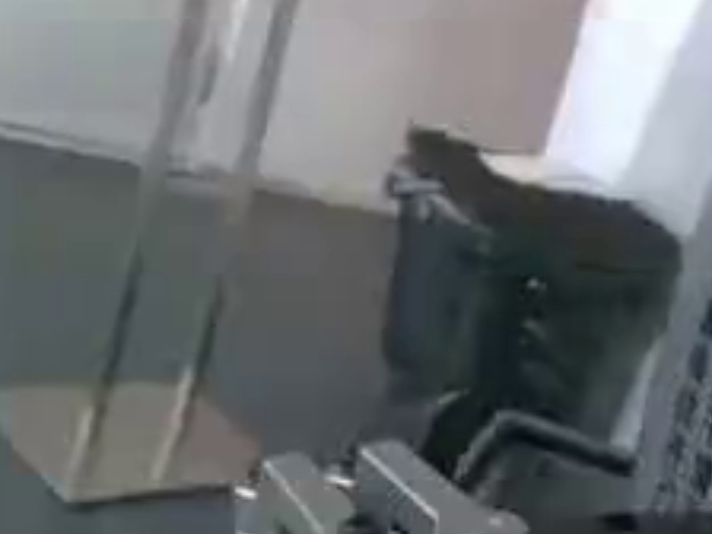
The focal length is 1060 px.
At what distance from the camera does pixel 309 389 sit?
1745mm

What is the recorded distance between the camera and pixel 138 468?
53.85 inches

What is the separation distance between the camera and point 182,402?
1.451 meters

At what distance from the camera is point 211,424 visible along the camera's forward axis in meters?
1.536

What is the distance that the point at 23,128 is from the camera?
10.330ft

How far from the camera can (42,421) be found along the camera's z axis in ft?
4.751

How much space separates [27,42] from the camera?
3.088 m

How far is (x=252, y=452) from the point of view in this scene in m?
1.471
